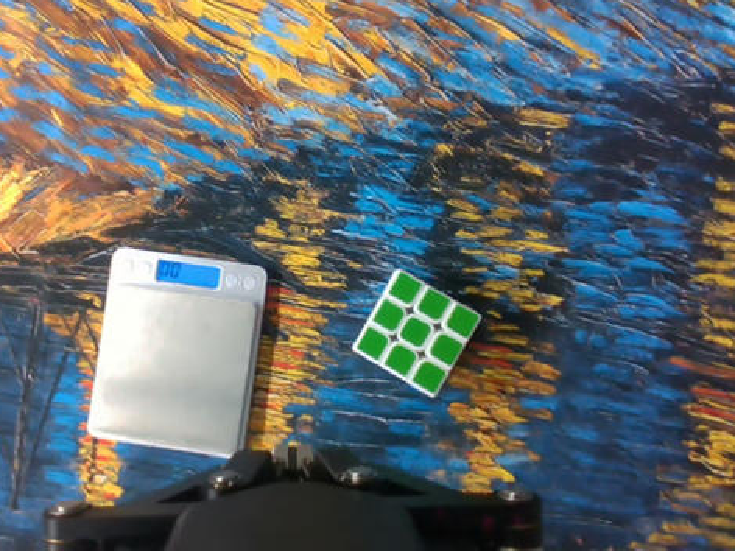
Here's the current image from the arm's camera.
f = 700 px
bigger irl out of the scale at (184, 301) and the green-faced sticker cube at (416, 333): the scale
to get centred horizontally in the frame, the scale at (184, 301) needs to go right.
To reach the green-faced sticker cube at (416, 333), the scale at (184, 301) would have to move horizontally in the image, toward the right.
